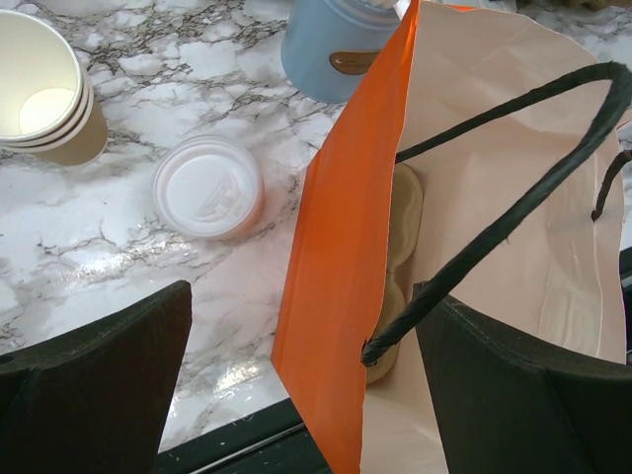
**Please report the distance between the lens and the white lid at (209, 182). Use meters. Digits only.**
0.346

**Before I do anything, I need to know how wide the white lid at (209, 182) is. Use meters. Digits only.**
0.094

